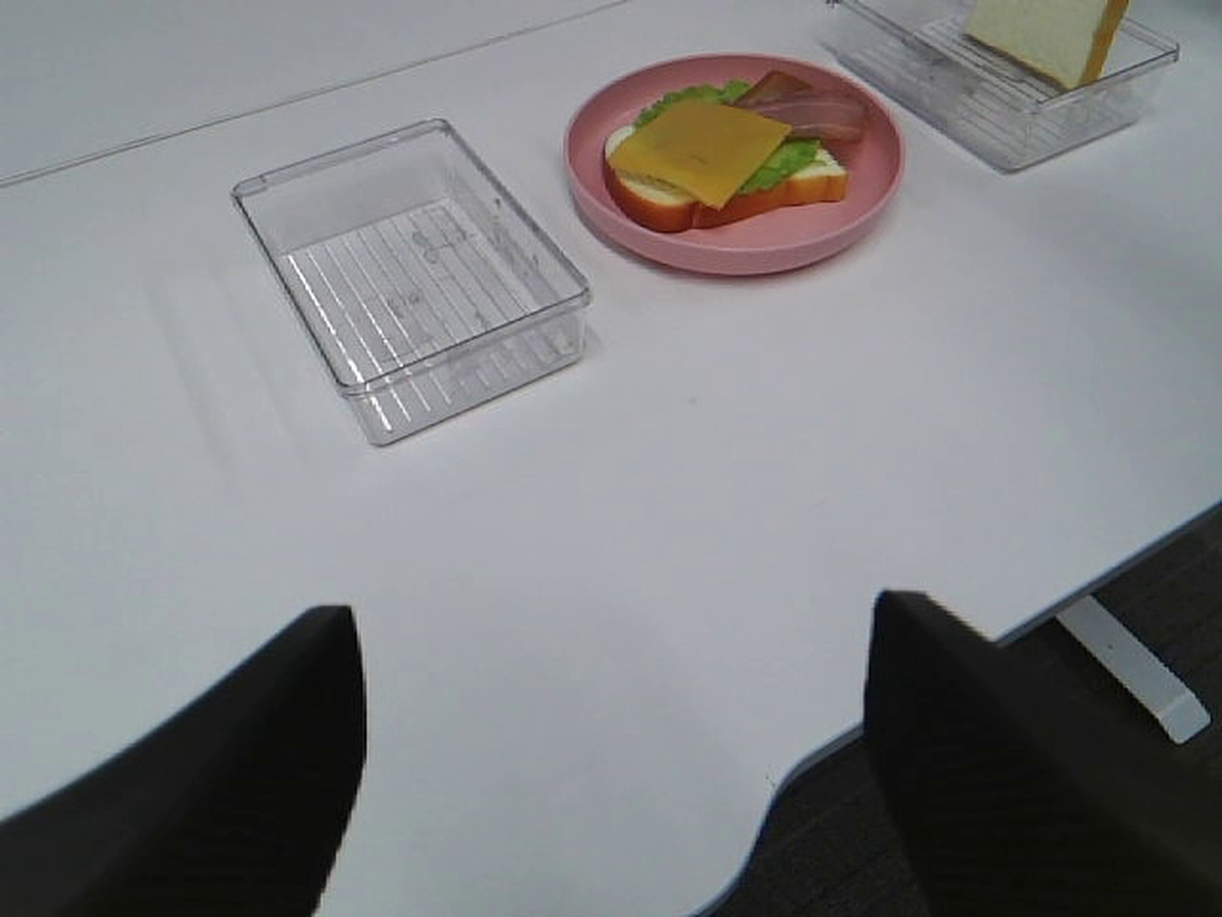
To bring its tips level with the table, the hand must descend 24.8 cm.
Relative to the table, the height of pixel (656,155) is 3.2 cm.
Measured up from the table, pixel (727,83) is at 2.8 cm.
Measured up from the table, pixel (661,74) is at 2.7 cm.
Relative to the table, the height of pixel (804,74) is 3.2 cm.
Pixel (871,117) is 2.7 cm above the table.
